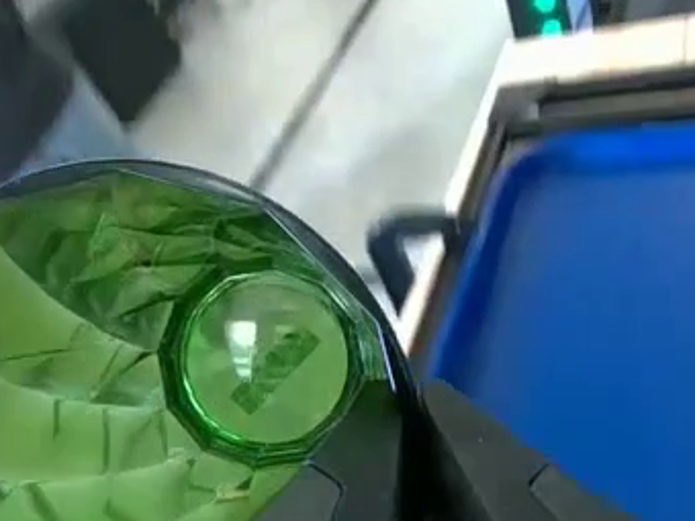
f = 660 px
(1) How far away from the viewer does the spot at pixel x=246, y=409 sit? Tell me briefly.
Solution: 14 cm.
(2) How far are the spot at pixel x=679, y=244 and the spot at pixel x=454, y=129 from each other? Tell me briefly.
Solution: Looks like 185 cm.
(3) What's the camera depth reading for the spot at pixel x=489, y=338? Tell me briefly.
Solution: 51 cm, roughly.
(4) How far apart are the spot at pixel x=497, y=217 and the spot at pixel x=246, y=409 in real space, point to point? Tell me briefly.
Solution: Around 47 cm.
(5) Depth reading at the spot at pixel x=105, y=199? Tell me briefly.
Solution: Roughly 13 cm from the viewpoint.
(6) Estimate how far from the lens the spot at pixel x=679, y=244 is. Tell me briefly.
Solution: 51 cm or so.
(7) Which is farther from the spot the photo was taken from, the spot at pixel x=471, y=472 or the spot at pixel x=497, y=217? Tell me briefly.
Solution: The spot at pixel x=497, y=217 is further.
